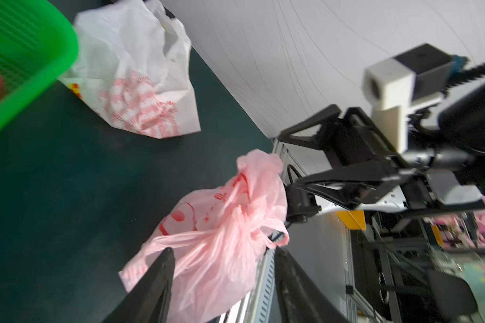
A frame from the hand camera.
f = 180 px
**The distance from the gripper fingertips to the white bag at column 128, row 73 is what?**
~32.5 cm.

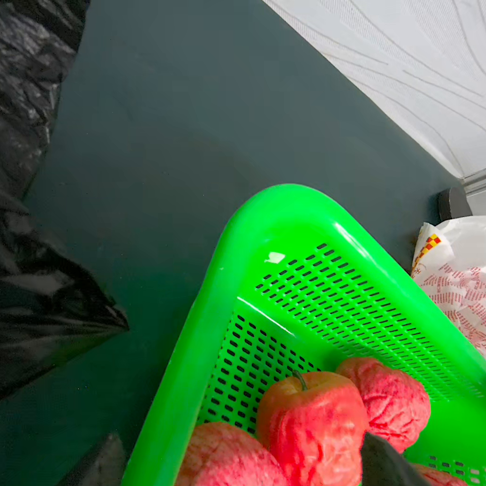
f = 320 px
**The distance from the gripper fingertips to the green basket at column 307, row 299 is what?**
~14.1 cm.

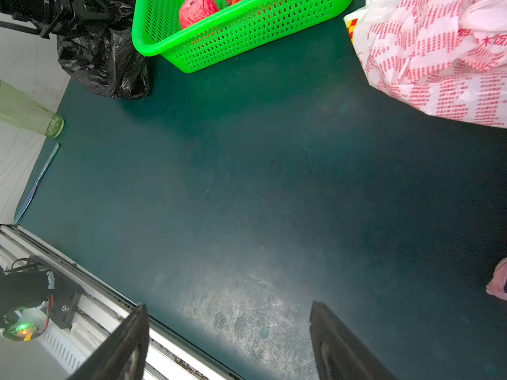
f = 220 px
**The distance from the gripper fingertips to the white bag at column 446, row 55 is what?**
~28.2 cm.

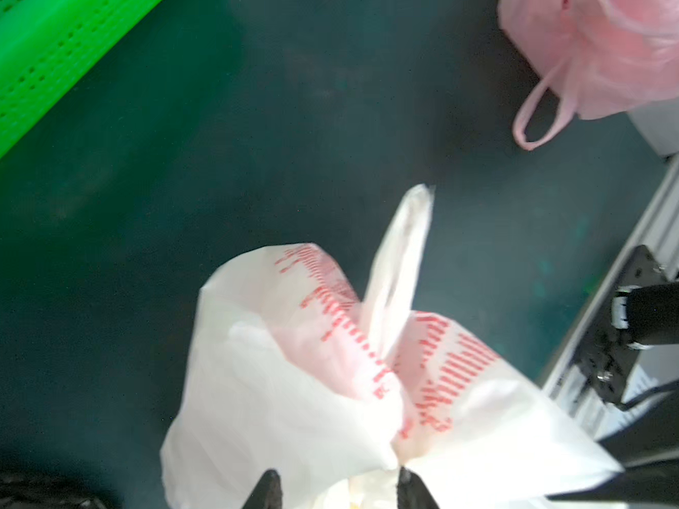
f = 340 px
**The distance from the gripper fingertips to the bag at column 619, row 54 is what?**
~39.2 cm.

